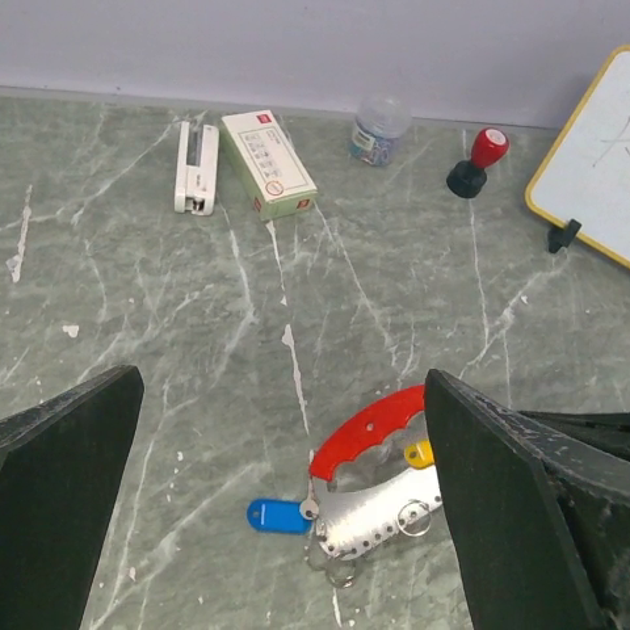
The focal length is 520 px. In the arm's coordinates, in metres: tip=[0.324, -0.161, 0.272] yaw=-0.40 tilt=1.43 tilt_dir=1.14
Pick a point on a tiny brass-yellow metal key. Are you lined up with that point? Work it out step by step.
Tiny brass-yellow metal key: pixel (418, 453)
Going straight down, the gripper lands at: (217, 532)
Gap right in the picture ≈ 0.133 m
Gap up in the picture ≈ 0.051 m
Picture right, in the arm's axes = (cos(yaw), sin(yaw)) = (cos(-0.40), sin(-0.40)) = (0.921, -0.389)
Picture up, in the arm's axes = (-sin(yaw), cos(yaw)) = (0.389, 0.921)
Move = gap right × picture right + gap up × picture up = 0.133 × (0.921, -0.389) + 0.051 × (0.389, 0.921) = (0.142, -0.005) m
Goal = tip + move = (0.324, -0.161) + (0.142, -0.005) = (0.466, -0.166) m
Distance to move = √(0.142² + (-0.005)²) = 0.142 m
Lined up (within 0.02 m)? 0.142 ≥ 0.02, so no
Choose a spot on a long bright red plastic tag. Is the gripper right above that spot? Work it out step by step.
Long bright red plastic tag: pixel (391, 412)
Going straight down, the gripper lands at: (217, 532)
Gap right in the picture ≈ 0.116 m
Gap up in the picture ≈ 0.080 m
Picture right, in the arm's axes = (cos(yaw), sin(yaw)) = (cos(-0.40), sin(-0.40)) = (0.921, -0.389)
Picture up, in the arm's axes = (-sin(yaw), cos(yaw)) = (0.389, 0.921)
Move = gap right × picture right + gap up × picture up = 0.116 × (0.921, -0.389) + 0.080 × (0.389, 0.921) = (0.138, 0.029) m
Goal = tip + move = (0.324, -0.161) + (0.138, 0.029) = (0.462, -0.132) m
Distance to move = √(0.138² + 0.029²) = 0.141 m
Lined up (within 0.02 m)? 0.141 ≥ 0.02, so no
